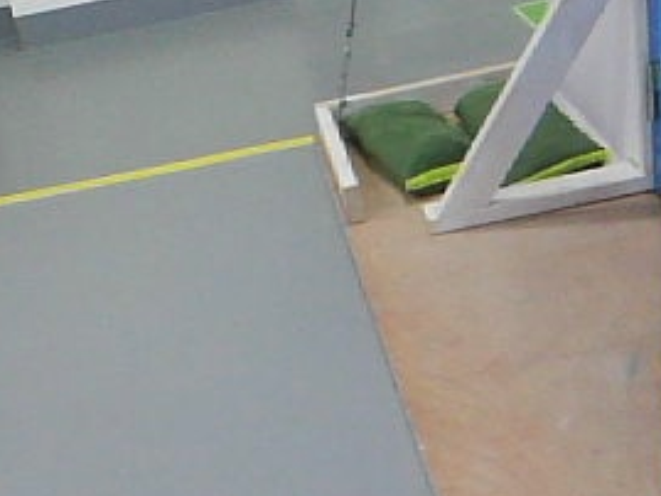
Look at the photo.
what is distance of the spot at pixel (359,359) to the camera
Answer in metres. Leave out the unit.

1.94

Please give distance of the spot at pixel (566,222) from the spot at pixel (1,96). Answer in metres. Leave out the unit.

2.09

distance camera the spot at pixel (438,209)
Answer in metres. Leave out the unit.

2.27

